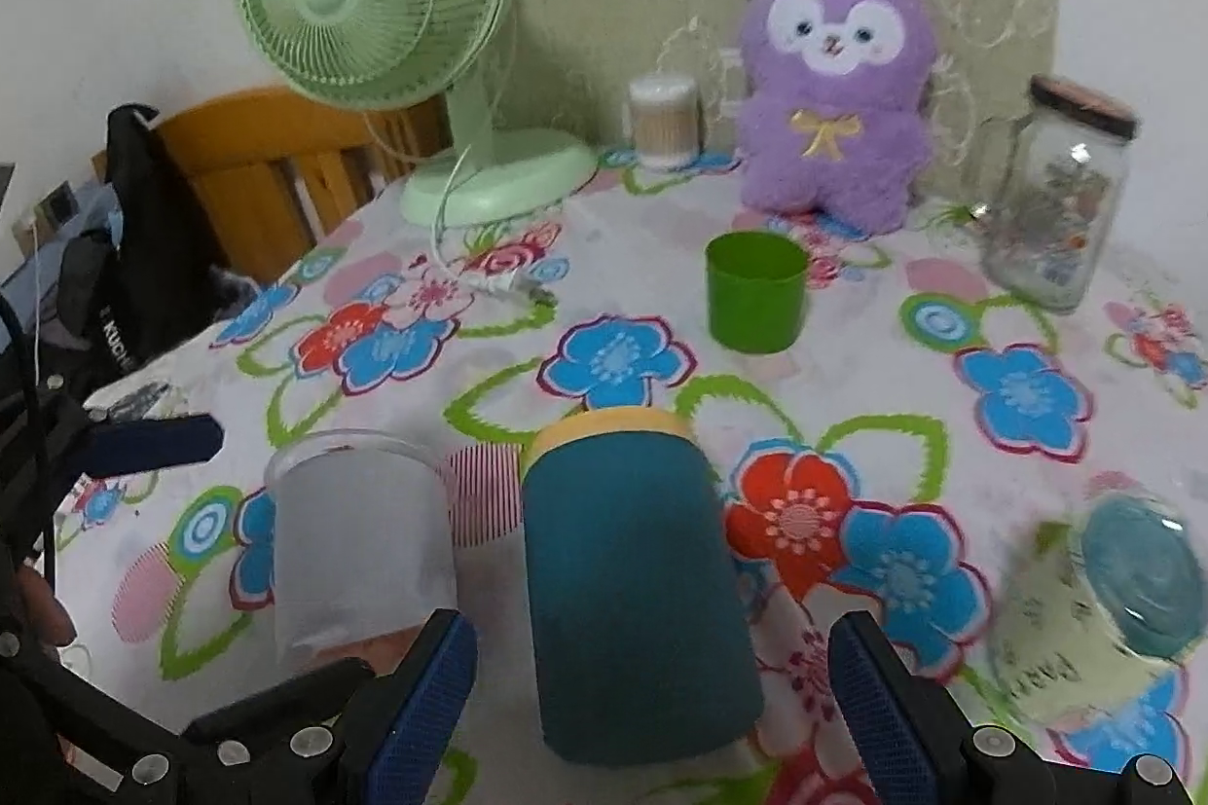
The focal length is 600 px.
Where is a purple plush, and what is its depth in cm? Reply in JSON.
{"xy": [836, 84], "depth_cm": 31.3}
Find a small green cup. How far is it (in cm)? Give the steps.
Location: (753, 293)
Opposite edges: (708, 292), (807, 292)
Apparent size = 807 − 708 = 99 px
Physical size ≈ 4.9 cm
Distance = focal length × physical size ÷ apparent size = 600 × 4.9 ÷ 99 = 29.7 cm
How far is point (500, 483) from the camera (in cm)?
25.9
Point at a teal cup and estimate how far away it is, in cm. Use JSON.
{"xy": [637, 590], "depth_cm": 16.4}
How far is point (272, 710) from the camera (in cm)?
10.7
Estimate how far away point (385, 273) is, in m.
0.390
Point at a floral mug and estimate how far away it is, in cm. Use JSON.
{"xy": [1094, 629], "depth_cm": 13.0}
